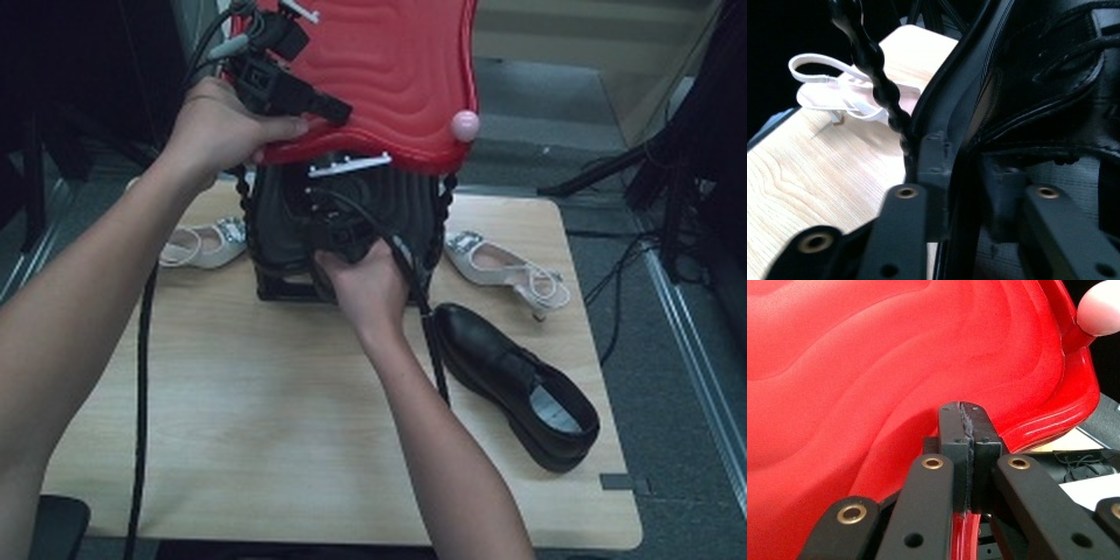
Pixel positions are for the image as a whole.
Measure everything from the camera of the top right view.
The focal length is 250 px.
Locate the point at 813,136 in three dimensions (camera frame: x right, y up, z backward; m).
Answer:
(-0.180, 0.004, -0.387)

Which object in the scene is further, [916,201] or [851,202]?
[851,202]

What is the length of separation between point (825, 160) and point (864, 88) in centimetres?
11.5

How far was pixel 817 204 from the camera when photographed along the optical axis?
324 millimetres

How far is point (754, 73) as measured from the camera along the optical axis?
2.825 feet

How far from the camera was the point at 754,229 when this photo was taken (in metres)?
0.322

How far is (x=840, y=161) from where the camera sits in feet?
1.162

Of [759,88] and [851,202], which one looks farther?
[759,88]

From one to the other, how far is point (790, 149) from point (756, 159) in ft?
0.174

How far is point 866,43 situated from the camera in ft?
0.414

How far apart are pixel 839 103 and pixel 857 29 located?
233 millimetres

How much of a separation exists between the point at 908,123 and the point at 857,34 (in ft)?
0.245

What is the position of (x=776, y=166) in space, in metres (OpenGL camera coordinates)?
(-0.226, -0.038, -0.370)

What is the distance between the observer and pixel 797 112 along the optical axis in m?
0.424

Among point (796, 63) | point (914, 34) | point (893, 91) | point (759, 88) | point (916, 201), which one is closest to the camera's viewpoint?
point (916, 201)

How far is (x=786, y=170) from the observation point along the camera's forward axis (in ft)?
1.189

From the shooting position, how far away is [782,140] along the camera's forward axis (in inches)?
15.56
